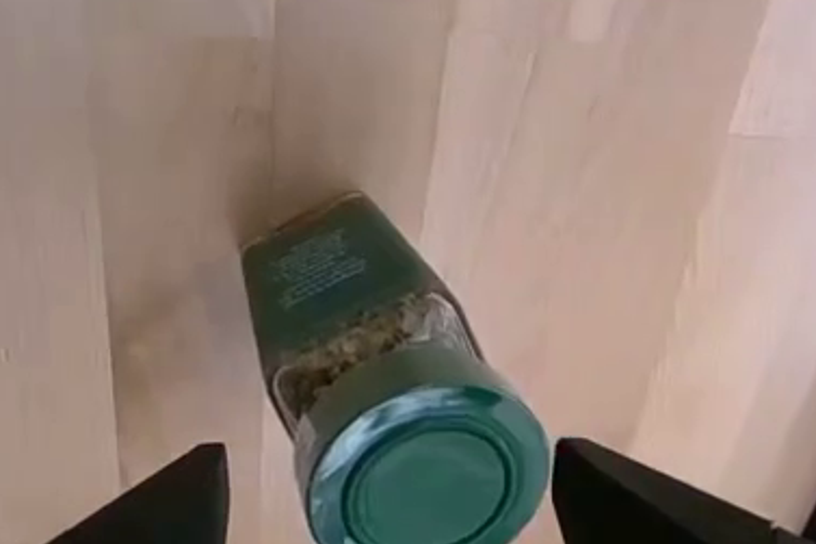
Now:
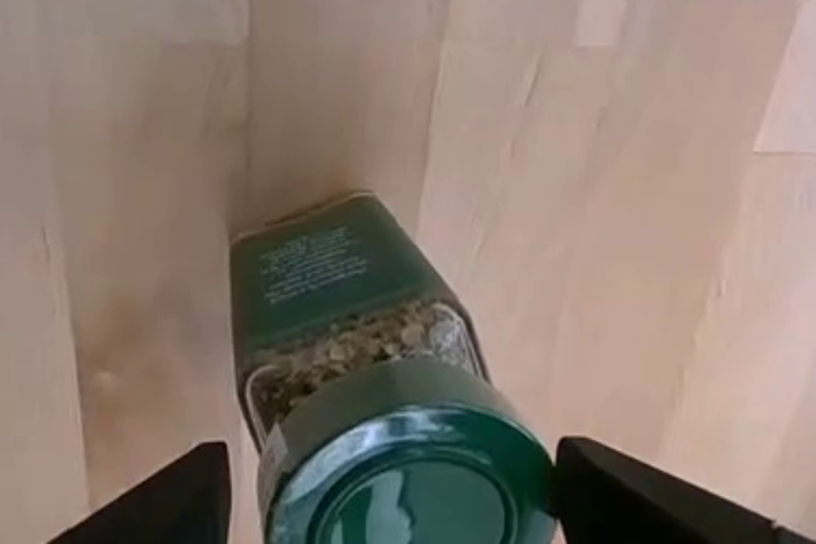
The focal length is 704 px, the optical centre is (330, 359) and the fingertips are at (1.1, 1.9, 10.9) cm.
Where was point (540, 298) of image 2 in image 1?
[533, 277]
